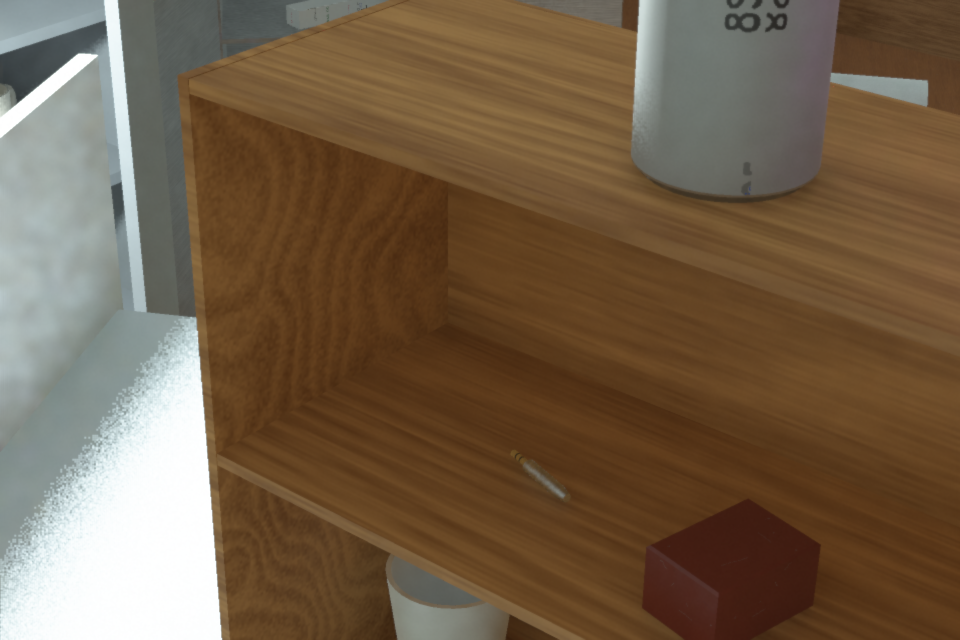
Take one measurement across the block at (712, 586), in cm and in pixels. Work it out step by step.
Actual size ≈ 7.5 cm
Endpoints: (652, 615), (811, 539)
Apparent size = √((811 − 652)² + (615 − 539)²) = 176 px
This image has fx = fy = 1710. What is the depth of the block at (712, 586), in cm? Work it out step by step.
Distance from the camera = focal length × actual size / apparent size = 1710 × 7.5 / 176 = 72.9 cm
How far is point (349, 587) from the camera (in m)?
0.978
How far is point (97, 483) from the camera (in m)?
1.540
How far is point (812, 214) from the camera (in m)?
0.637
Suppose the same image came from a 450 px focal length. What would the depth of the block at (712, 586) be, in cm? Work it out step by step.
Distance from the camera = focal length × actual size / apparent size = 450 × 7.5 / 176 = 19.2 cm
